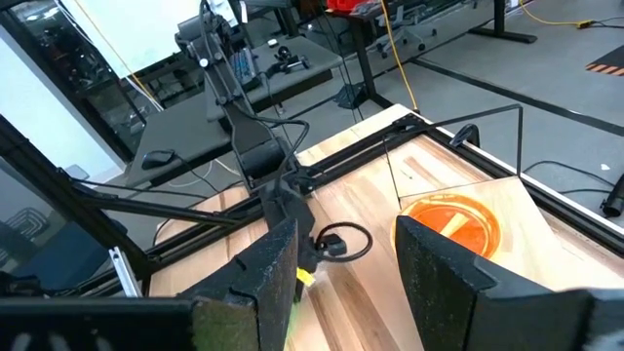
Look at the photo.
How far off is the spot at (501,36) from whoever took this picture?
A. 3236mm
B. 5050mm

A.

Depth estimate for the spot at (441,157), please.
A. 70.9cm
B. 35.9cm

A.

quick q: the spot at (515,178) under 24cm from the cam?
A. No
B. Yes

A.

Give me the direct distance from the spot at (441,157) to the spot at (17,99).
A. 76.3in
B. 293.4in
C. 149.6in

C.

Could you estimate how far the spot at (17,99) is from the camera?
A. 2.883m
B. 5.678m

A.

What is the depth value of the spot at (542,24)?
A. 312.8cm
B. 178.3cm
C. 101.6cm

A.

